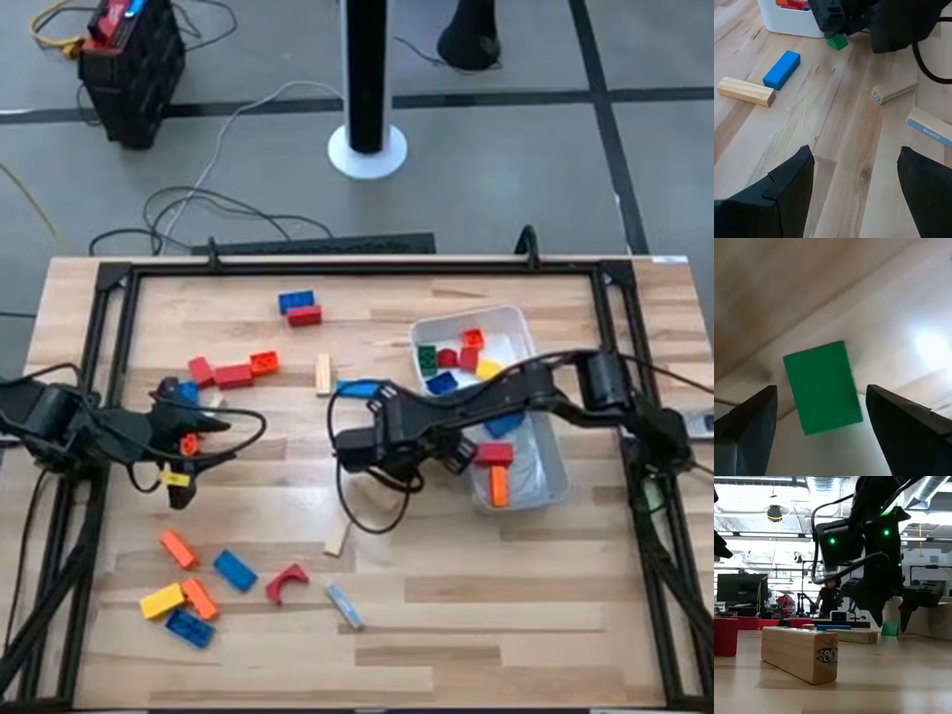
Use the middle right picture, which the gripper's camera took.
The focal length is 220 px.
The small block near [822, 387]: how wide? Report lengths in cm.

About 2.9cm

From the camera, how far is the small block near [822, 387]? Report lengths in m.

About 0.102m

